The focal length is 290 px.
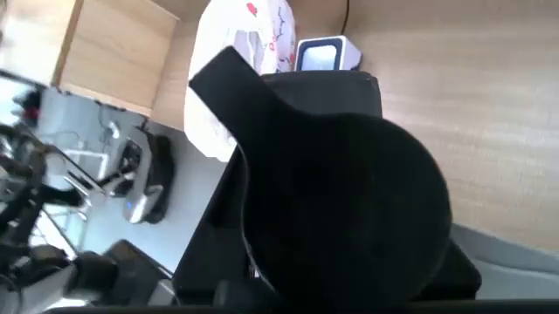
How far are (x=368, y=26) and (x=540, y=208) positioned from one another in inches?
14.73

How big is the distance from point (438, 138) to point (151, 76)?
0.83 m

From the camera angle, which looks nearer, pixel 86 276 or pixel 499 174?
pixel 499 174

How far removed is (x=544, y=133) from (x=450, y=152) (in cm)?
10.0

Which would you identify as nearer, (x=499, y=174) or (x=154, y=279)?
(x=499, y=174)

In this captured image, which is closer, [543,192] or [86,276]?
[543,192]

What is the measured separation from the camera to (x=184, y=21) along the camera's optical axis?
35.19 inches

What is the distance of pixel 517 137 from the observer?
0.35 metres

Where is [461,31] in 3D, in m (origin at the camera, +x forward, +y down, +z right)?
(0.415, -0.183, 0.270)

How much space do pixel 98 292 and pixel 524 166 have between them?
2.056 feet

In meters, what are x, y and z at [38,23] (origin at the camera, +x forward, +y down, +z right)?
(0.786, -0.368, -0.662)

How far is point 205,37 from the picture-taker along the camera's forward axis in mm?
625

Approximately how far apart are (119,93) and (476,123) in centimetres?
88.1

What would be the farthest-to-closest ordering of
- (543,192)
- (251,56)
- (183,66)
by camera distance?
(183,66) > (251,56) > (543,192)

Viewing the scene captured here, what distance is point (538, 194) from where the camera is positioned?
0.33m

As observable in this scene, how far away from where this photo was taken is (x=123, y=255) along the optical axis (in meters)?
0.51

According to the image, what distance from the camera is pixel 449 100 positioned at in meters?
0.41

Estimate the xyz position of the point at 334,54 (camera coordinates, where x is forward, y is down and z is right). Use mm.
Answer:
(460, -165, 92)

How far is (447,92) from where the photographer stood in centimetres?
41.0

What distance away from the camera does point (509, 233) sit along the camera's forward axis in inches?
13.37

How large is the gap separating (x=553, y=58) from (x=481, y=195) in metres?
0.19

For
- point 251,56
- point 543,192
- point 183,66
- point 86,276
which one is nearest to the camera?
point 543,192

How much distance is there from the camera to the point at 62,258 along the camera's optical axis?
44.2cm
